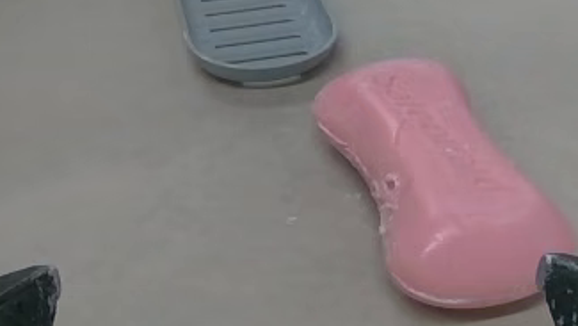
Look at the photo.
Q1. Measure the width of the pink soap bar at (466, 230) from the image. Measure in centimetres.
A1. 3.6

